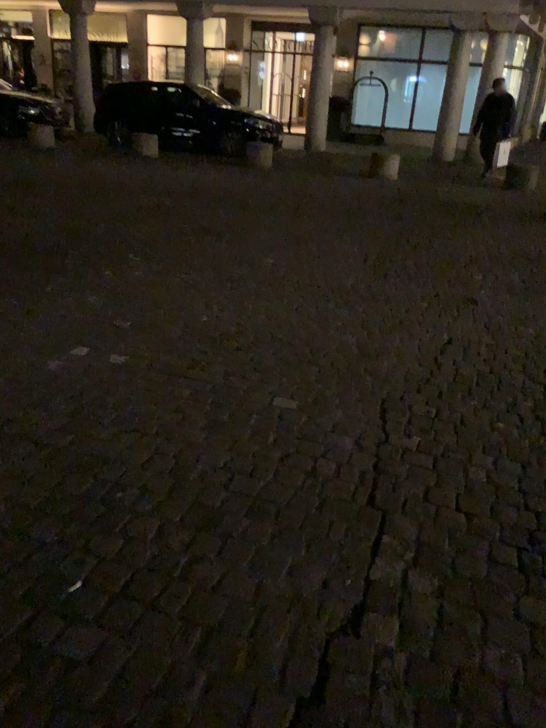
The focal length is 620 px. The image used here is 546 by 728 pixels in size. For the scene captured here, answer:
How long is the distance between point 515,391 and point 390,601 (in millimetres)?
1632

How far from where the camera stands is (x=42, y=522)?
1831 millimetres

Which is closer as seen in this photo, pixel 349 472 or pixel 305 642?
pixel 305 642

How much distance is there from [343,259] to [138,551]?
363 centimetres

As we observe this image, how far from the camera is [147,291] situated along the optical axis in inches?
154

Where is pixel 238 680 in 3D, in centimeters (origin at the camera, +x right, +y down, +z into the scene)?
(-8, 71, 140)

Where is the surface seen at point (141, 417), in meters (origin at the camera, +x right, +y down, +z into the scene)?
(-0.52, 0.21, 2.44)

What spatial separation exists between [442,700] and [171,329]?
7.78 ft

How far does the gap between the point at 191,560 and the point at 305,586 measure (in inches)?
12.7

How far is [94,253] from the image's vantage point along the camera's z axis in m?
4.64

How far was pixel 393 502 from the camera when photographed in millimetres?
2059

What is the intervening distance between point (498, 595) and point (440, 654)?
11.6 inches

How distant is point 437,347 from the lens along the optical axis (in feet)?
11.2

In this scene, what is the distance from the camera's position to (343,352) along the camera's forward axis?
3.23 metres

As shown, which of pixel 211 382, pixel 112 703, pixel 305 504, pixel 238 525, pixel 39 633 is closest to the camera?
pixel 112 703

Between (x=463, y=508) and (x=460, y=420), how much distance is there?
643 millimetres

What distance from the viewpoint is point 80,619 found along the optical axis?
151cm

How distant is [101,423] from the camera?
2.38m

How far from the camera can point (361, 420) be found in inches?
101

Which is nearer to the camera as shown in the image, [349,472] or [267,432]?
[349,472]

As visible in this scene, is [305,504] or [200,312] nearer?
[305,504]

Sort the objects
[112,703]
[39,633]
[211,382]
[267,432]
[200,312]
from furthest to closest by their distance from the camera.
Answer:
[200,312] > [211,382] > [267,432] > [39,633] > [112,703]

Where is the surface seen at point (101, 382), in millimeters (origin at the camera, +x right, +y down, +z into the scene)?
(-748, 80, 2701)
